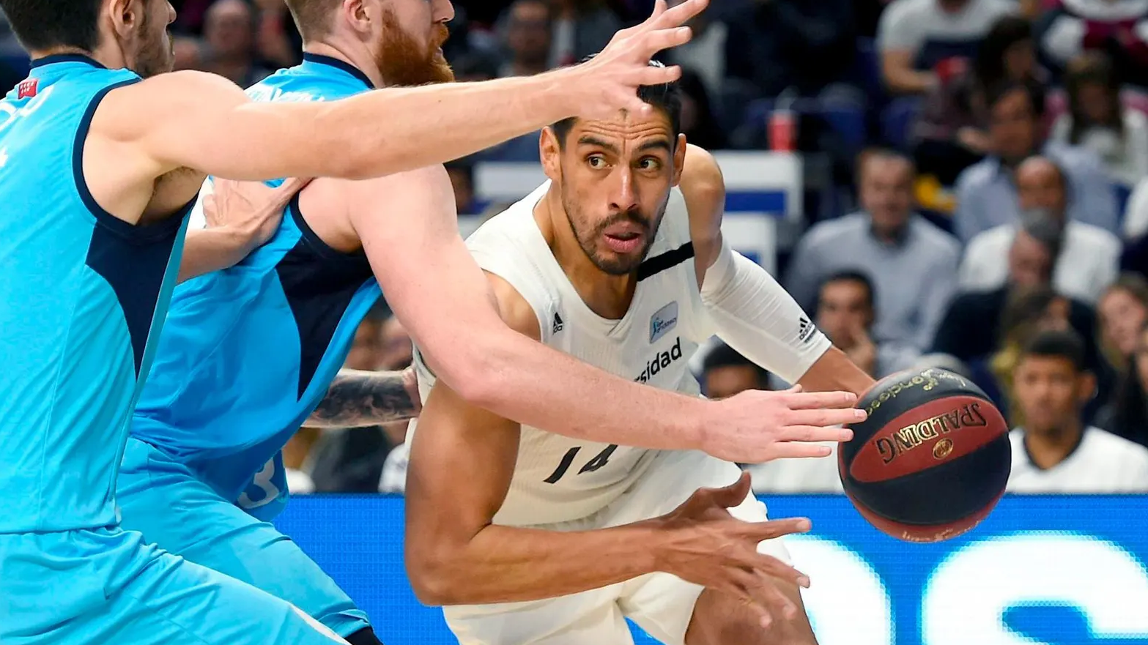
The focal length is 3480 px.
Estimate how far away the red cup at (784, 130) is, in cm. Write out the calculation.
Endpoints: (782, 108), (782, 152)
Real size ≈ 23.2 cm
Size in the image = 152 - 108 = 44 px
Depth = focal length · real size / size in the image = 3480 · 23.2 / 44 = 1834.9 cm
